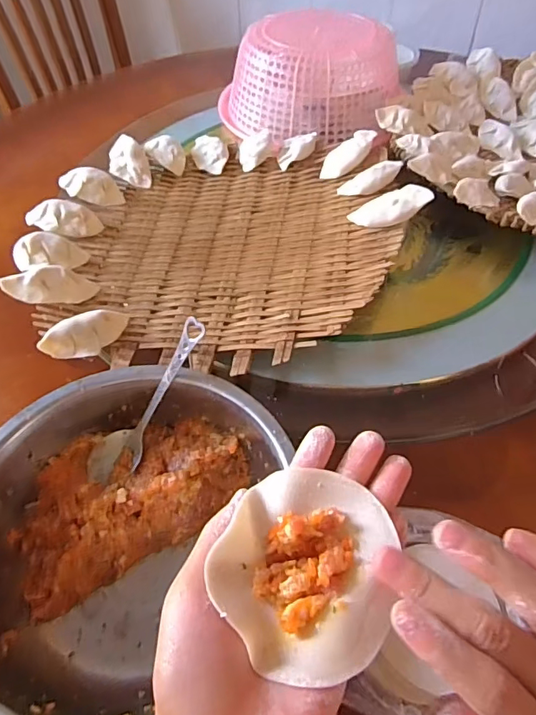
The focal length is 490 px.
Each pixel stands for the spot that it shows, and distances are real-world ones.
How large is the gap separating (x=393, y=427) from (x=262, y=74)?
493 mm

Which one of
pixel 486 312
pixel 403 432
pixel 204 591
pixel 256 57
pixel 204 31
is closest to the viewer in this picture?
pixel 204 591

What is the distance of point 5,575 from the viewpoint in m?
0.346

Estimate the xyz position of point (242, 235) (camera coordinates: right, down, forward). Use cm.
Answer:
(-2.9, -13.5, 53.7)

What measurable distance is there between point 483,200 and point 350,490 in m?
0.415

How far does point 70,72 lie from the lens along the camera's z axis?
127.6cm

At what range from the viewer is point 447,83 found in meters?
0.690

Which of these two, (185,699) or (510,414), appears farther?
(510,414)

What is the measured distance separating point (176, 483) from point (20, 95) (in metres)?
1.201

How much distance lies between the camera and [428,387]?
16.78 inches

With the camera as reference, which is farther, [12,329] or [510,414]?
[12,329]

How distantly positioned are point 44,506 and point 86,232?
0.288 metres

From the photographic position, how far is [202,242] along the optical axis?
53.4 cm

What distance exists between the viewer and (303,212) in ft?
1.803

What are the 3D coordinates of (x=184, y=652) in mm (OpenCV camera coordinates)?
(-31, 110, 181)

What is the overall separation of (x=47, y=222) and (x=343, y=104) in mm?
399

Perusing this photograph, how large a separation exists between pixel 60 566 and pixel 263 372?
8.52 inches

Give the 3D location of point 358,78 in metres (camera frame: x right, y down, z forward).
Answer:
(0.118, -0.364, 0.634)

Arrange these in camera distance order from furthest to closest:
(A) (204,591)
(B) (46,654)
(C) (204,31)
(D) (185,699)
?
(C) (204,31) > (B) (46,654) > (A) (204,591) > (D) (185,699)

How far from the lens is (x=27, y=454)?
36.5 cm

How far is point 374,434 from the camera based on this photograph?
23.0 cm

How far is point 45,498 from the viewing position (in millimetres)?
379

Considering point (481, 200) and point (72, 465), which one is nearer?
point (72, 465)
